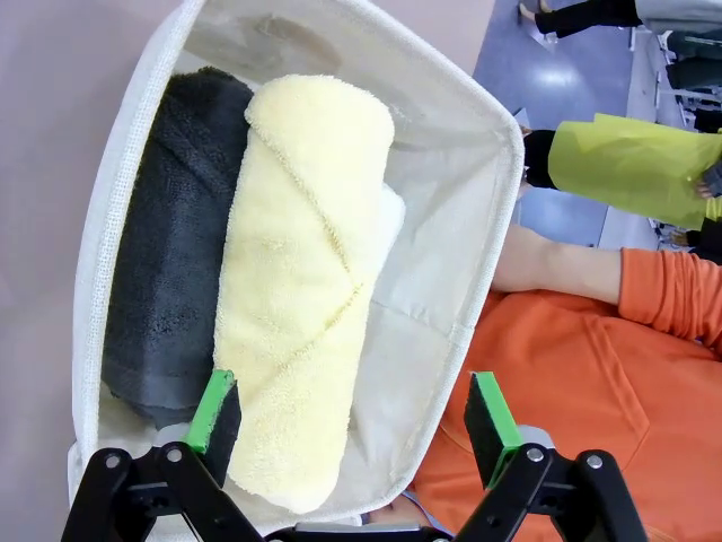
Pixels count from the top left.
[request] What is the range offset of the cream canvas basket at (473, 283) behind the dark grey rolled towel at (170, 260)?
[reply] 7.4cm
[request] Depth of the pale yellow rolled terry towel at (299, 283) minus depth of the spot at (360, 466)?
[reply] -10.4cm
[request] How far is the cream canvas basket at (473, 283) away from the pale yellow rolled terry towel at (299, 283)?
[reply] 13.2cm
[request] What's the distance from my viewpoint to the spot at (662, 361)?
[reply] 39.3cm
